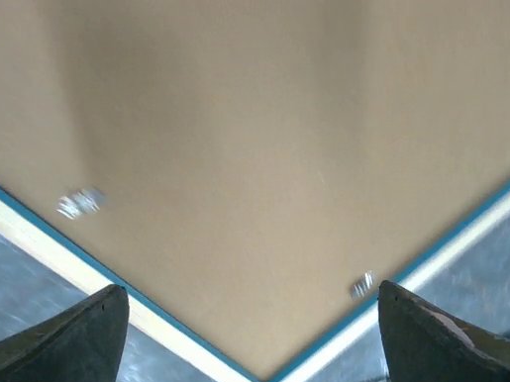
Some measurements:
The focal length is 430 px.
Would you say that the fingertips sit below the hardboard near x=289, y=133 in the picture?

yes

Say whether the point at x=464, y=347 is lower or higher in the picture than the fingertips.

lower

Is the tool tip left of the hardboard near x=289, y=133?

yes

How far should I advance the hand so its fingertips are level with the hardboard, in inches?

5.0 inches

